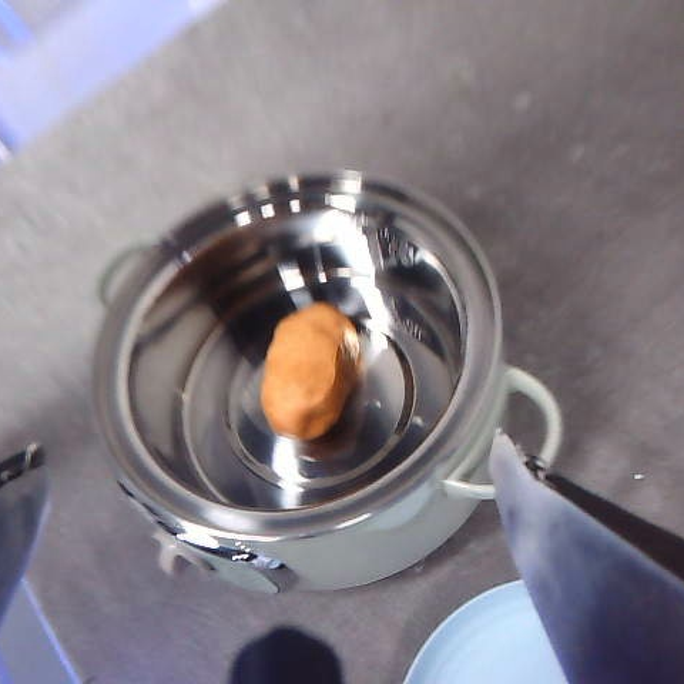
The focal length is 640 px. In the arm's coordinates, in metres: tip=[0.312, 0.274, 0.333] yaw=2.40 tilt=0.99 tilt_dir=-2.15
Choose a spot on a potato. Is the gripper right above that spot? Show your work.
Potato: at (309, 369)
Going straight down, the gripper lands at: (390, 673)
Offset right in the image ≈ -0.026 m
Offset up in the image ≈ 0.148 m
Image right, in the arm's axes = (cos(yaw), sin(yaw)) = (cos(2.40), sin(2.40)) = (-0.737, 0.675)
Image up, in the arm's axes = (-sin(yaw), cos(yaw)) = (-0.675, -0.737)
Move = offset right × image right + offset up × image up = -0.026 × (-0.737, 0.675) + 0.148 × (-0.675, -0.737) = (-0.081, -0.127) m
Goal = tip + move = (0.312, 0.274) + (-0.081, -0.127) = (0.231, 0.147) m
Length of the move = √((-0.081)² + (-0.127)²) = 0.151 m
Lined up (within 0.02 m)? 0.151 ≥ 0.02, so no
